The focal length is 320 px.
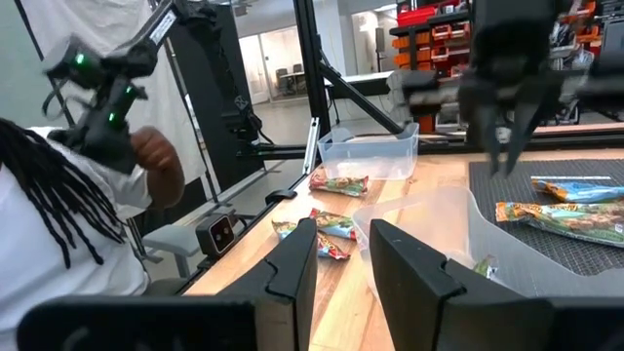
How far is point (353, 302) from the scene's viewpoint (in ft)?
1.070

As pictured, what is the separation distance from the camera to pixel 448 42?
6.844 ft

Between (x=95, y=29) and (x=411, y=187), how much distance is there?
97.91 inches

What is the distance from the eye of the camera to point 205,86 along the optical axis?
2.909m

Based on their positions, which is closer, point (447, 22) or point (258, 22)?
point (447, 22)

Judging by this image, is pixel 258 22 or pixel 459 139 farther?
pixel 258 22

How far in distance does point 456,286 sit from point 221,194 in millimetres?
3268

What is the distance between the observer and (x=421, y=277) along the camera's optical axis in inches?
2.61

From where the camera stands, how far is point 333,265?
0.390 m

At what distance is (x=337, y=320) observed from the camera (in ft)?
1.008

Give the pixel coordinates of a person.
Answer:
[58,224]

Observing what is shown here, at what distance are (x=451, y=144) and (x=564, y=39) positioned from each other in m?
1.697

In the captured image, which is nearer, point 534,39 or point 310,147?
point 534,39

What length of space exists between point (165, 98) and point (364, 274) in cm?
264.3

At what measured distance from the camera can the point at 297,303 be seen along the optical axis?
0.199 ft

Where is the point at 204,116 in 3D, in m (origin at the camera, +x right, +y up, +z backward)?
(-1.013, 0.559, -2.885)

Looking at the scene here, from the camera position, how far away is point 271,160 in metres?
0.919

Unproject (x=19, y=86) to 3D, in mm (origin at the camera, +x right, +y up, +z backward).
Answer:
(-1625, 500, -1714)
